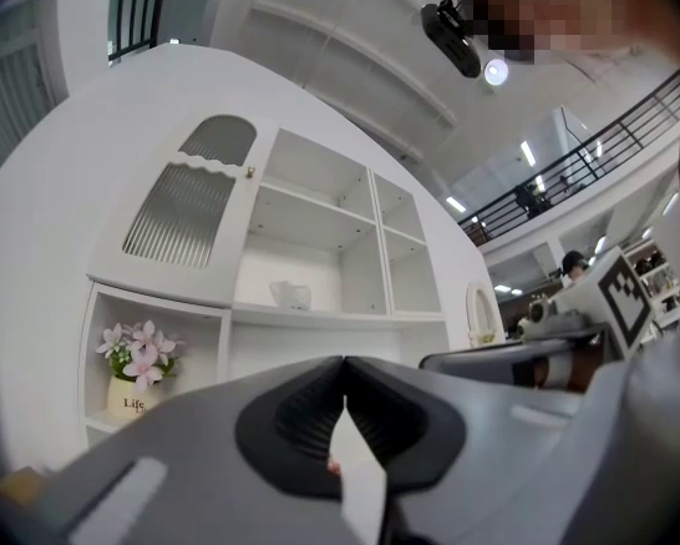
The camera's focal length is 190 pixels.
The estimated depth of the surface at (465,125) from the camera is 137 inches.
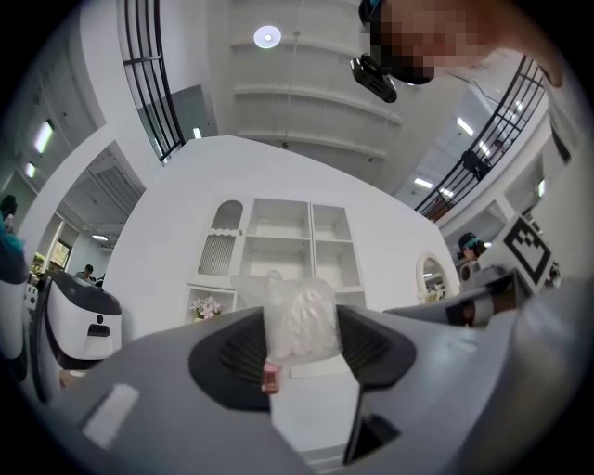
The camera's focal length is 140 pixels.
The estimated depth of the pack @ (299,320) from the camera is 3 inches.
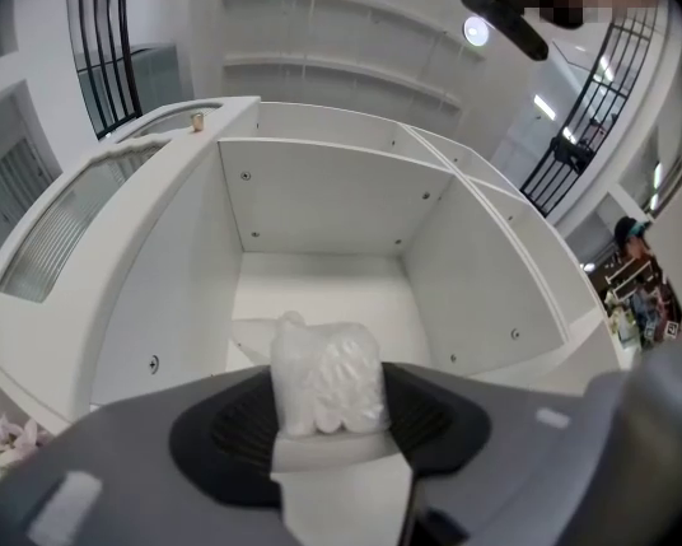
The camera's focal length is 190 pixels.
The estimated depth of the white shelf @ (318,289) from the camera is 15 inches.
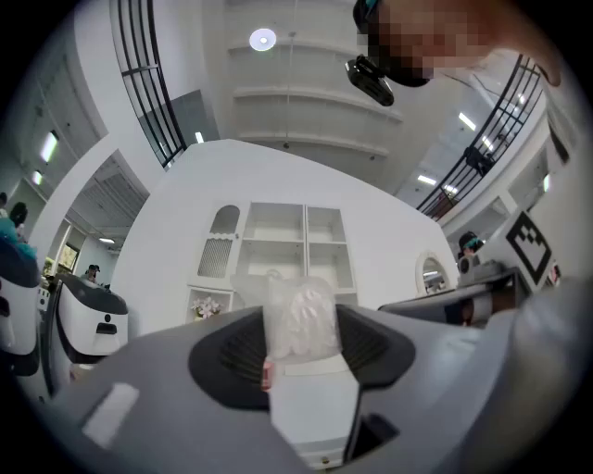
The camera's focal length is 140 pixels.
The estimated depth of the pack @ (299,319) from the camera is 4 inches.
